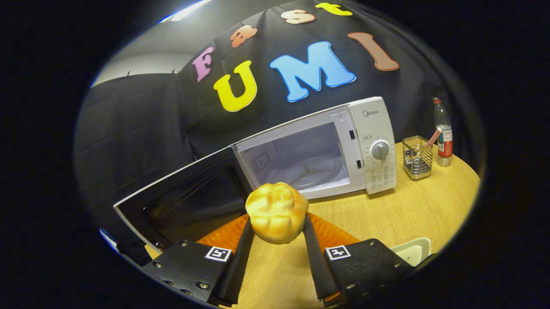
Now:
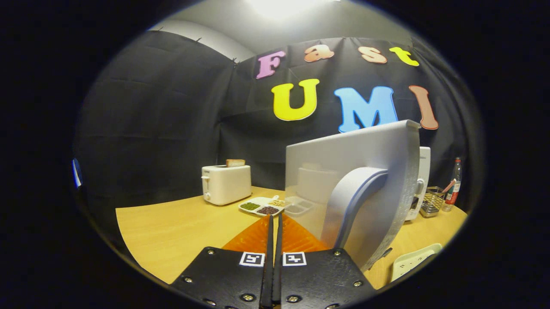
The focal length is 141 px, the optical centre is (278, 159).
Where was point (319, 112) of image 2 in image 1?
[262, 91]
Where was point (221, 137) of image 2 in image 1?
[194, 146]
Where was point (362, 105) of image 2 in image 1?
[302, 68]
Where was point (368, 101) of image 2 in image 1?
[306, 61]
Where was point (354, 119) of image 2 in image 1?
[299, 84]
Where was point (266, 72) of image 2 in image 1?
[203, 72]
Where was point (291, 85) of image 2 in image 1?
[228, 75]
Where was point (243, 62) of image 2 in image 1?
[182, 71]
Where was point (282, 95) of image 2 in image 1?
[224, 89]
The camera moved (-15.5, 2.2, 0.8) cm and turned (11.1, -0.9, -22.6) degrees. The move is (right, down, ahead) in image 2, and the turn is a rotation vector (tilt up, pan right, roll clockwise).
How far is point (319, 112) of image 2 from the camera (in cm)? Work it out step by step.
In image 1: (262, 91)
Lens distortion: too large to triangulate
Depth ~ 70.1 cm
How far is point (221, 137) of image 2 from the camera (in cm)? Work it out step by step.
In image 1: (194, 146)
Lens distortion: too large to triangulate
Depth ~ 96.9 cm
